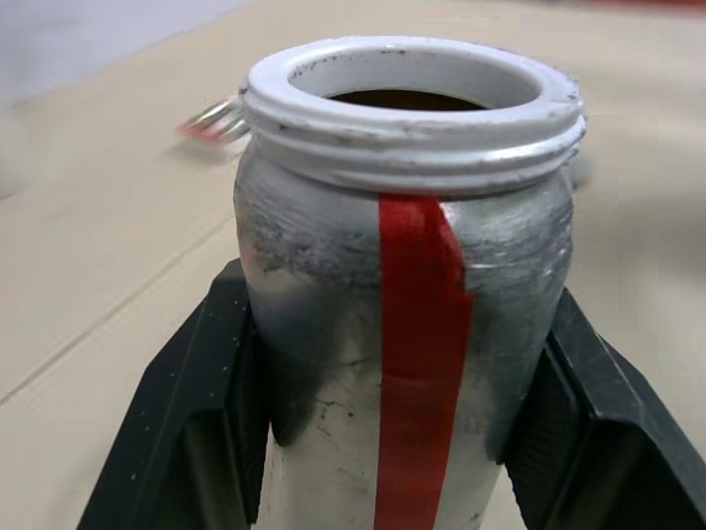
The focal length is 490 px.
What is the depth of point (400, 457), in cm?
6.7
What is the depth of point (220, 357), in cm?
6.4
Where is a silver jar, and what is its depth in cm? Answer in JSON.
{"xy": [323, 159], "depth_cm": 5.3}
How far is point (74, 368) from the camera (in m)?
0.296
